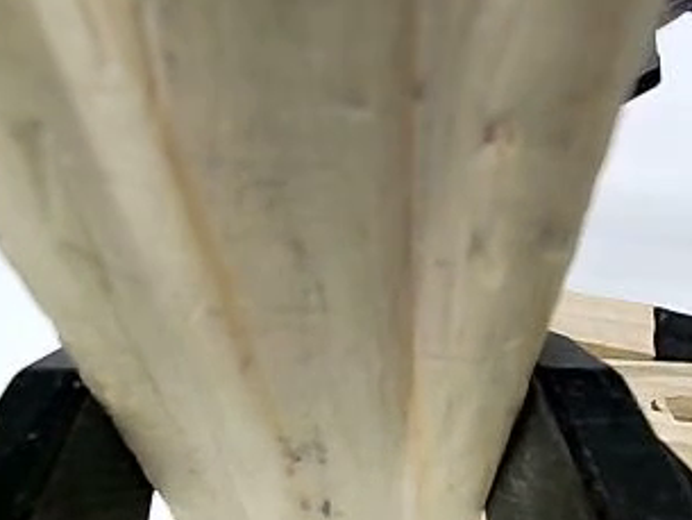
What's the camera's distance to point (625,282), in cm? 33.7
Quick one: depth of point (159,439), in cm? 7.0
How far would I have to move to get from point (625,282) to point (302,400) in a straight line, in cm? 30.8
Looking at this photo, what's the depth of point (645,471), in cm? 6.0
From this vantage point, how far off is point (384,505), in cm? 7.4
